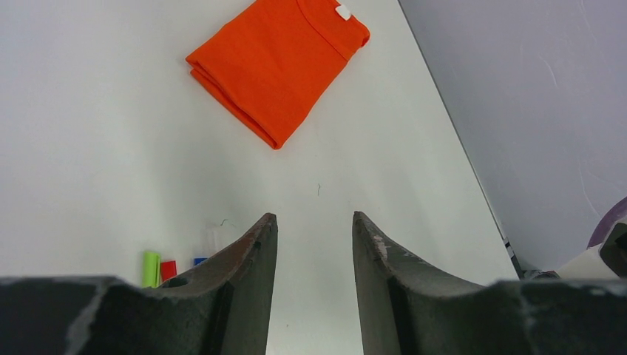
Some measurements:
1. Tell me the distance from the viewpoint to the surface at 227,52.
39.2 cm
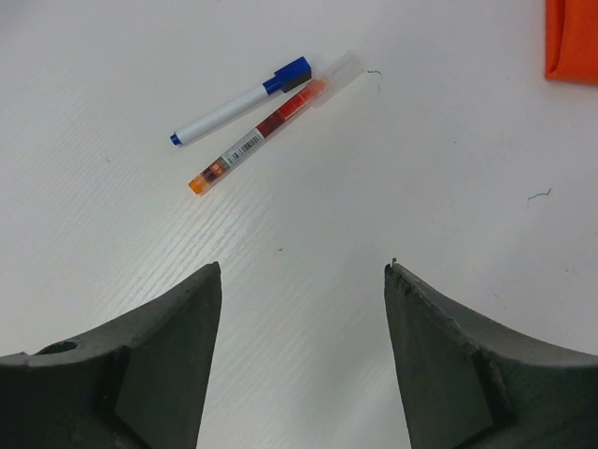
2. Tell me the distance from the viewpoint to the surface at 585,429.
4.6 cm
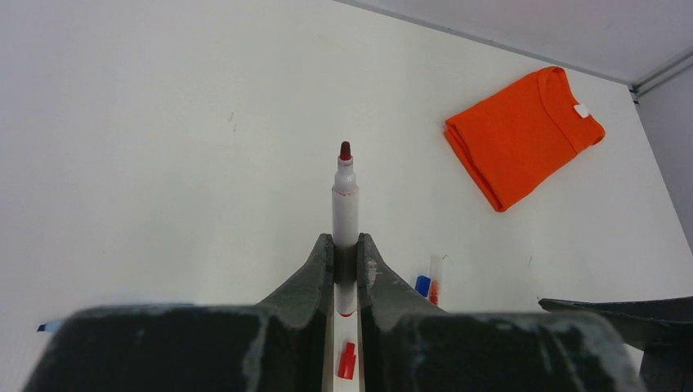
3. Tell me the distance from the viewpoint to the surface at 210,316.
3.6 cm
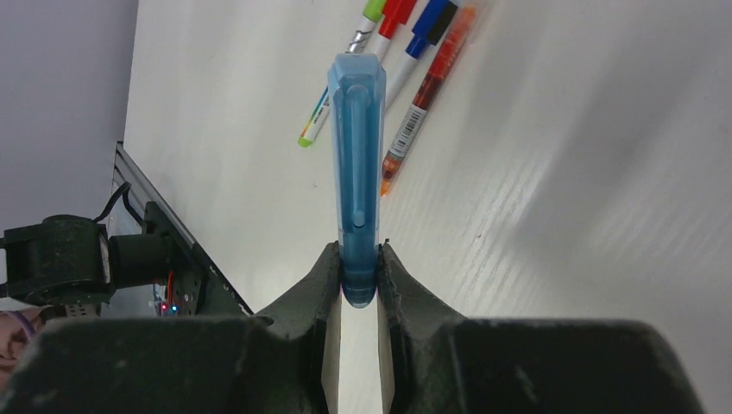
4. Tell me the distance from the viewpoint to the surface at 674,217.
13.7 cm
